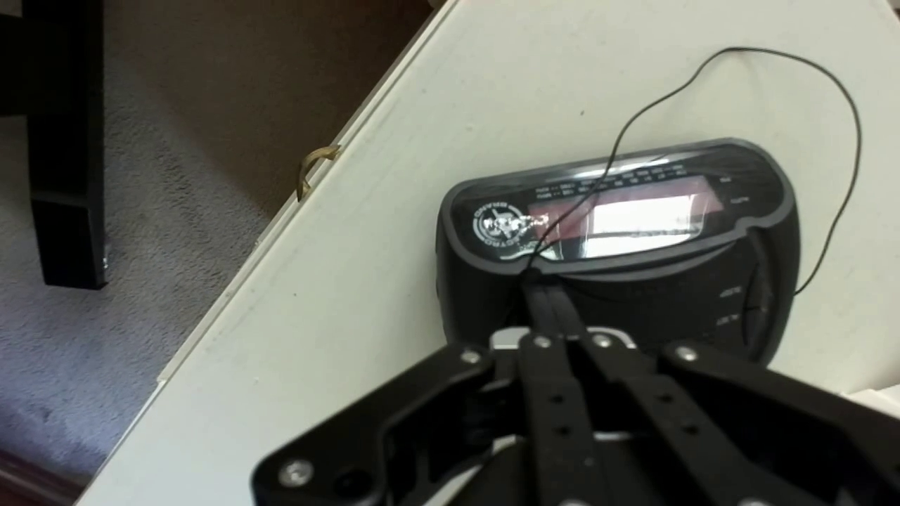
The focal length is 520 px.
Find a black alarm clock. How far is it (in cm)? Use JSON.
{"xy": [670, 255], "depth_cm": 17.9}
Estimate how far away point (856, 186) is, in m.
0.237
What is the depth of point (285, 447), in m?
0.092
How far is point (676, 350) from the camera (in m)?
0.122
